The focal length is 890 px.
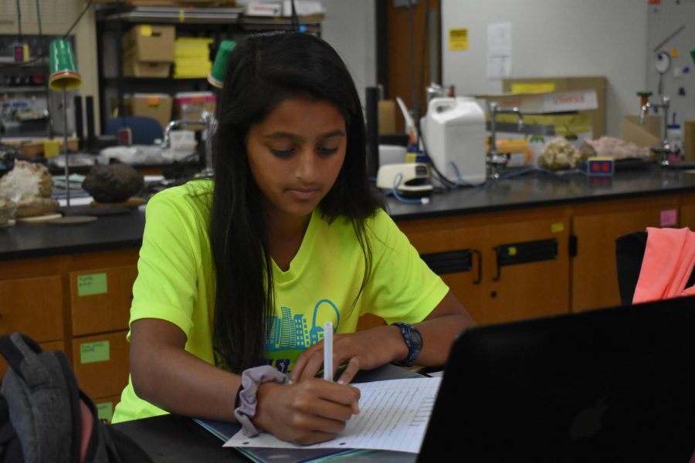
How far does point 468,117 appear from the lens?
3086 mm

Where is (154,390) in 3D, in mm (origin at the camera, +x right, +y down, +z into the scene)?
(-243, 201, 1121)

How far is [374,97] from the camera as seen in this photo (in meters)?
3.08

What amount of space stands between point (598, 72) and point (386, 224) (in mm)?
3790

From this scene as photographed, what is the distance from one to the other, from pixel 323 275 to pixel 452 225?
4.37 feet

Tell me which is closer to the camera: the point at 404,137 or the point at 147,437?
the point at 147,437

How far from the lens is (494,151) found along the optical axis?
11.3 feet

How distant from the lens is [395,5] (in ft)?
23.0

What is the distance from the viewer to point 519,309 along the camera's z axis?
284cm

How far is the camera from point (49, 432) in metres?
0.75

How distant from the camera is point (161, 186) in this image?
312 cm

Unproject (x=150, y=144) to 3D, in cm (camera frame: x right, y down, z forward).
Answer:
(-118, -52, 533)

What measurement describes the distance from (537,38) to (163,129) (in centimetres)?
241

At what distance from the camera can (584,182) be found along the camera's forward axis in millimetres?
3229

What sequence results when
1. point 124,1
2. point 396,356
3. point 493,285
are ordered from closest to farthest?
point 396,356
point 493,285
point 124,1

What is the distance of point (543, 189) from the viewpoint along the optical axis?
10.1 feet

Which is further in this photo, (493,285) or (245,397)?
(493,285)

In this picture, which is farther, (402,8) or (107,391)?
(402,8)

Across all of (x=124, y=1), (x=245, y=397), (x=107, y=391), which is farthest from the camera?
(x=124, y=1)

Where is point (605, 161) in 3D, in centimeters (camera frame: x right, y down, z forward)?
(99, -27, 341)

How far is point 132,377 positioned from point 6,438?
1.25ft

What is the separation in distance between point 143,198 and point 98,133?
3521 millimetres

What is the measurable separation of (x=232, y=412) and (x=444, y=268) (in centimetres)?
171
